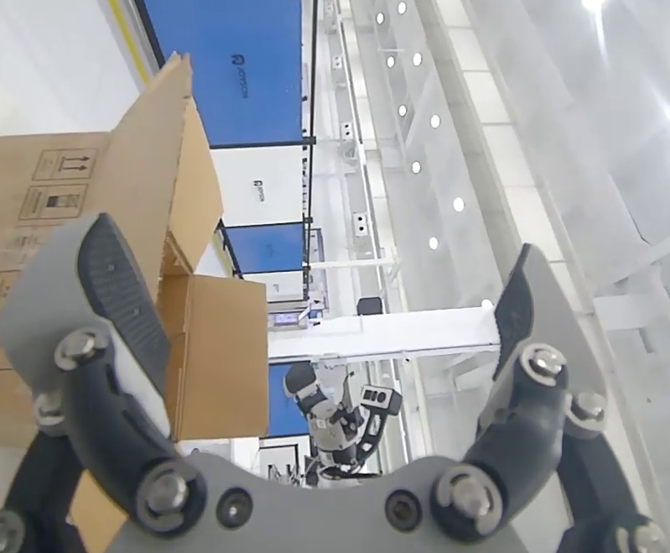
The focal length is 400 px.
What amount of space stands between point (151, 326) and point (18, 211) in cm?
28.6

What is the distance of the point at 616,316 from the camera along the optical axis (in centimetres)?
457.7

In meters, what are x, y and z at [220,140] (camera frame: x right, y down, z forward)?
(-0.952, -1.136, 3.208)

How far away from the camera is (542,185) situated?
5.144m

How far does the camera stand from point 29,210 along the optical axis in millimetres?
296

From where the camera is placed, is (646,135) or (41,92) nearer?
(41,92)

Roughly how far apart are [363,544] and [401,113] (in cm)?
827.6

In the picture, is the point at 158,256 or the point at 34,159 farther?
the point at 34,159

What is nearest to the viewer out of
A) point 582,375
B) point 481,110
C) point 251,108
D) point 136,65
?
point 582,375

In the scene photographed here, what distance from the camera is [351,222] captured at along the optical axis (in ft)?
23.661

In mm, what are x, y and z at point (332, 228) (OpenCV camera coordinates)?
(-34, -857, 7115)

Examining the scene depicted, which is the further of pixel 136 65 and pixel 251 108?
pixel 251 108

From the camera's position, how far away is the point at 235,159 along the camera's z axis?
3.449 meters

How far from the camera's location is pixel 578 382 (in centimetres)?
8.8

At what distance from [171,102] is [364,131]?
7816 millimetres

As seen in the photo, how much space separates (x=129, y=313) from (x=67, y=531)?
4.3 cm

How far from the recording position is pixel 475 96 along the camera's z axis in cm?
545.4

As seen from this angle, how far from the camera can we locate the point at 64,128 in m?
1.552

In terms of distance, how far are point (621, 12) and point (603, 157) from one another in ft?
4.950

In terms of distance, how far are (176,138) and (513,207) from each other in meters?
5.417

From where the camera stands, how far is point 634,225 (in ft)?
13.589

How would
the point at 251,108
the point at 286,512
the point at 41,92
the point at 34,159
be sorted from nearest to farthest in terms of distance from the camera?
the point at 286,512, the point at 34,159, the point at 41,92, the point at 251,108

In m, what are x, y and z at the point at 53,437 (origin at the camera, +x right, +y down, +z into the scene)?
(-0.057, 0.033, 0.080)
